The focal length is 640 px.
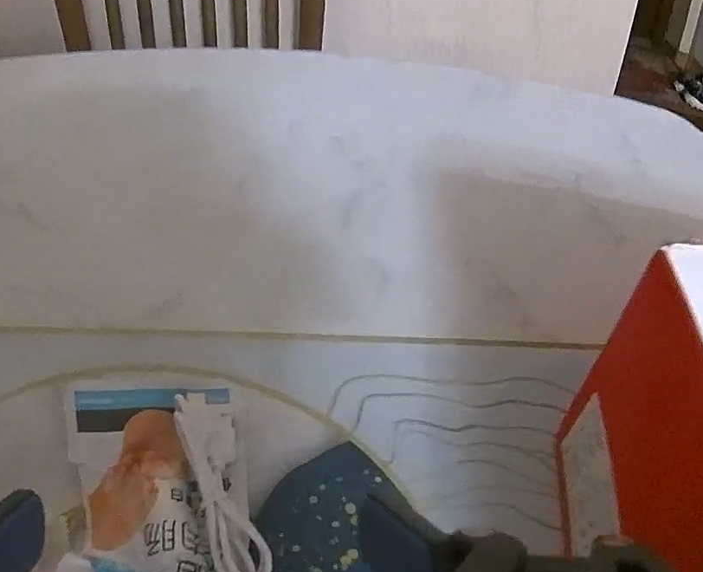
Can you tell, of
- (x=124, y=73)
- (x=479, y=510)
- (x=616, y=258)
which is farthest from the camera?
(x=124, y=73)

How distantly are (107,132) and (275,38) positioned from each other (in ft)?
2.337

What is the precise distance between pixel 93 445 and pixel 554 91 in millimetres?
420

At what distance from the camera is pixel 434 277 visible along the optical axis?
309mm

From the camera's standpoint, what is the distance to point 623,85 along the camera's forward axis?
2247mm

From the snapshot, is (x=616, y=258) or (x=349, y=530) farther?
(x=616, y=258)

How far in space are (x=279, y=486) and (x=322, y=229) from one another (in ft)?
0.467

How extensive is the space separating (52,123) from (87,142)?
38 mm

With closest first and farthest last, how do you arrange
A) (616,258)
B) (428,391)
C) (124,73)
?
(428,391) → (616,258) → (124,73)

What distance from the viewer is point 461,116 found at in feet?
1.386

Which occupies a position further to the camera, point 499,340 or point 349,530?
point 499,340

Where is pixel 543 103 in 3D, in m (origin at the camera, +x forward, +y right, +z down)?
(0.455, 0.147, -0.136)

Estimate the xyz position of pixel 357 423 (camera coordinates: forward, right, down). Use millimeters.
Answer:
(246, 3, 52)

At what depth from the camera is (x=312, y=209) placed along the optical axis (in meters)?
0.335

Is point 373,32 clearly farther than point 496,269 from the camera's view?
Yes

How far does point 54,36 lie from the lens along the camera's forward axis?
995mm

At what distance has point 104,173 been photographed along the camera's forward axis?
0.342 meters

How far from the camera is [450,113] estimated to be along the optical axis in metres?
0.424

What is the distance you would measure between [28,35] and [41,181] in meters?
0.853

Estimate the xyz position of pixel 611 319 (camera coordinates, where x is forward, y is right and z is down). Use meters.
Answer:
(0.306, 0.132, 0.014)

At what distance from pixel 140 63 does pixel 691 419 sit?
42.3 cm

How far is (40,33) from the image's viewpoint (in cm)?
98.6

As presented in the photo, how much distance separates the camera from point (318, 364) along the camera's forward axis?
0.264 meters
